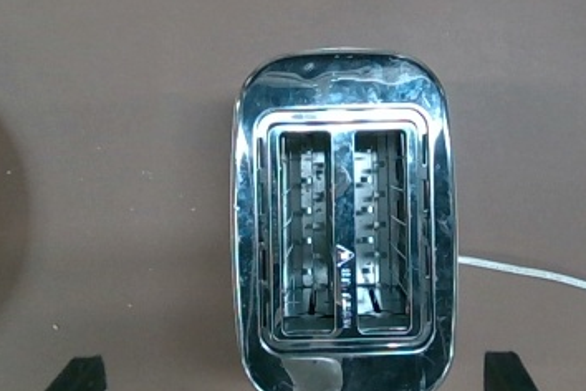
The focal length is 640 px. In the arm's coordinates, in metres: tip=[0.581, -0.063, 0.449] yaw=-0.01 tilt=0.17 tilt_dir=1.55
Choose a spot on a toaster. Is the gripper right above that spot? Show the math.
Toaster: pixel (345, 227)
Going straight down, the gripper lands at: (320, 232)
Offset right in the picture ~ 0.018 m
Offset up in the picture ~ 0.009 m
Picture right, in the arm's axes = (cos(yaw), sin(yaw)) = (cos(-0.01), sin(-0.01)) = (1.000, -0.010)
Picture up, in the arm's axes = (-sin(yaw), cos(yaw)) = (0.010, 1.000)
Move = offset right * picture right + offset up * picture up = 0.018 * (1.000, -0.010) + 0.009 * (0.010, 1.000) = (0.018, 0.009) m
Goal = tip + move = (0.581, -0.063) + (0.018, 0.009) = (0.599, -0.054) m
Length of the move = sqrt(0.018**2 + 0.009**2) = 0.02012 m
Lined up (within 0.02 m)? 0.02012 >= 0.02, so no
